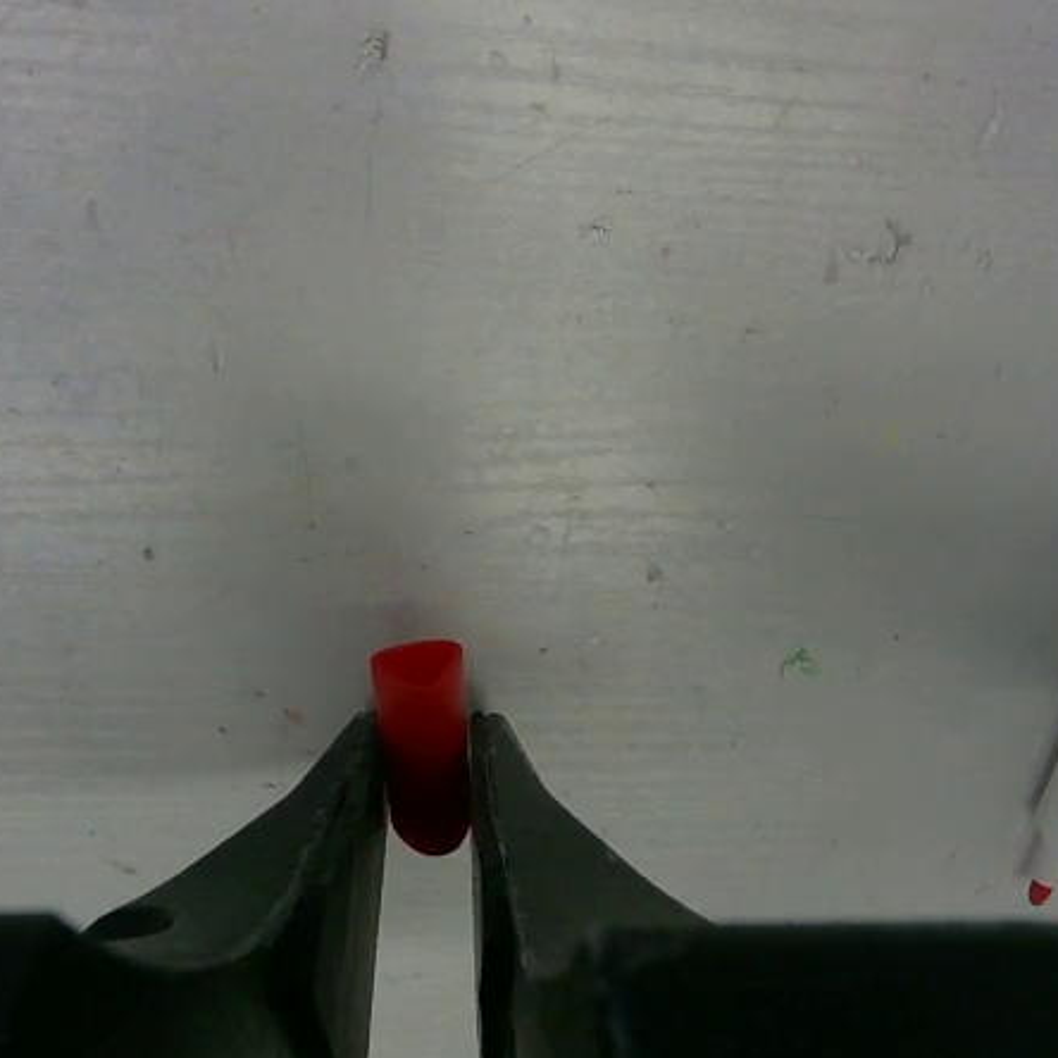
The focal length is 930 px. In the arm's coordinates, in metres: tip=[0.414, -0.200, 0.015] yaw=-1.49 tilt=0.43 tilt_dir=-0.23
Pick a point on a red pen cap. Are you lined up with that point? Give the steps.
Red pen cap: at (418, 677)
Going straight down, the gripper lands at: (442, 732)
Offset right in the picture: about -0.005 m
Offset up in the picture: about 0.020 m
Picture right, in the arm's axes = (cos(yaw), sin(yaw)) = (cos(-1.49), sin(-1.49)) = (0.081, -0.997)
Picture up, in the arm's axes = (-sin(yaw), cos(yaw)) = (0.997, 0.081)
Move = offset right * picture right + offset up * picture up = -0.005 * (0.081, -0.997) + 0.020 * (0.997, 0.081) = (0.020, 0.007) m
New position = tip + move = (0.414, -0.200) + (0.020, 0.007) = (0.434, -0.193) m
Length of the move = sqrt(0.020^2 + 0.007^2) = 0.021 m
Lined up (within 0.02 m)? 0.021 >= 0.02, so no
